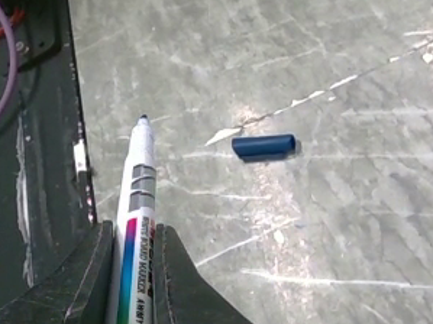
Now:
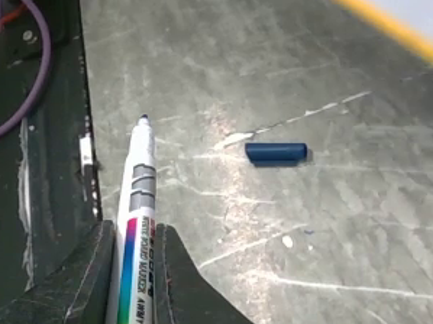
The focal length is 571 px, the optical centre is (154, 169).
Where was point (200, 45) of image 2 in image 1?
[186, 42]
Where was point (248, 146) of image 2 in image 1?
[235, 142]
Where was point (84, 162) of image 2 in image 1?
[79, 169]
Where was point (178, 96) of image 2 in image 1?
[166, 95]
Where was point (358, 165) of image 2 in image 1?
[347, 153]
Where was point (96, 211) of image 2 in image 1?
[91, 218]
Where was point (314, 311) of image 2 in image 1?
[309, 308]
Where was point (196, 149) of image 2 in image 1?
[185, 148]
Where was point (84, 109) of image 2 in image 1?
[77, 115]
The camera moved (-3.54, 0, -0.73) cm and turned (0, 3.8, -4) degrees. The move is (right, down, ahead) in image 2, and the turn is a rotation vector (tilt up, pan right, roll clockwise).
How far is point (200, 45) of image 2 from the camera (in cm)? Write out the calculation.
In image 1: (186, 42)
Lens distortion: small
Corrected for the turn = (186, 42) rotated by (0, -3.8, 4) degrees = (157, 43)
Shift in x = 157 - 200 = -43 px
Pixels from centre = 157 - 154 = 3 px
Depth = (focal length * move right - pixels from centre * move ahead) / shift = (571 * (-3.54) - 3 * (-0.73)) / (-43) = (-2021.34 - (-2.19)) / (-43) = -2019.15 / (-43) = 47.0 cm
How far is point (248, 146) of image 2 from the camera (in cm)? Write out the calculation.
In image 1: (235, 142)
Lens distortion: small
Corrected for the turn = (235, 142) rotated by (0, -3.8, 4) degrees = (198, 147)
Shift in x = 198 - 248 = -50 px
Pixels from centre = 198 - 154 = 44 px
Depth = (focal length * move right - pixels from centre * move ahead) / shift = (571 * (-3.54) - 44 * (-0.73)) / (-50) = (-2021.34 - (-32.12)) / (-50) = -1989.22 / (-50) = 39.8 cm
